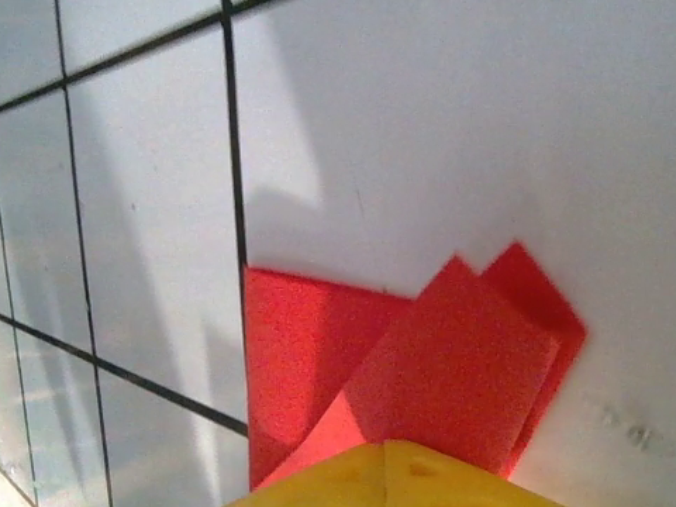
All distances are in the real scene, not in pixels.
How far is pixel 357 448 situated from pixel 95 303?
0.148 m

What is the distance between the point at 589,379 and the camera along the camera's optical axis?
7.6 centimetres

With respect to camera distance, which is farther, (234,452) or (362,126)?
(234,452)

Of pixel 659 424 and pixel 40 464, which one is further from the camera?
pixel 40 464

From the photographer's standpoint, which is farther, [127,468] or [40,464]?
[40,464]

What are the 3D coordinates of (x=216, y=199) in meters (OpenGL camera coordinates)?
(-0.030, 0.013, -0.139)

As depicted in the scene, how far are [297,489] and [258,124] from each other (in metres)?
0.079

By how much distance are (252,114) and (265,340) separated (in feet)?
0.163

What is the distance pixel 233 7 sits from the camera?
0.412 ft

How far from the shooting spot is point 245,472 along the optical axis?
145mm

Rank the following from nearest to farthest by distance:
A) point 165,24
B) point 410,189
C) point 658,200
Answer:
point 658,200
point 410,189
point 165,24

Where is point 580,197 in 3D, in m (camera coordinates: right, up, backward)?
(0.033, 0.008, -0.075)

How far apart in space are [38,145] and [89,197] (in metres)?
0.050

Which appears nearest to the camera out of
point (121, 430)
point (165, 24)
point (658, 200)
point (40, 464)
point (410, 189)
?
point (658, 200)

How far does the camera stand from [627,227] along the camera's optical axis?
0.232 feet

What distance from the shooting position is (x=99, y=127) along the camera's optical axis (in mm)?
183

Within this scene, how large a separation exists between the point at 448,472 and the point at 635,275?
37 mm

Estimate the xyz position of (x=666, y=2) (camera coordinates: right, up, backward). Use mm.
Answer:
(40, 30, -65)

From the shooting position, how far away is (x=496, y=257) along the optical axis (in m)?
0.085

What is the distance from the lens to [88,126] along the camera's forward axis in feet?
0.620

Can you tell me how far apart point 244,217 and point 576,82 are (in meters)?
0.081

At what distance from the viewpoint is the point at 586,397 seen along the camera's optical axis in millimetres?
77

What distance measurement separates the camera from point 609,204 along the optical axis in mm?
72
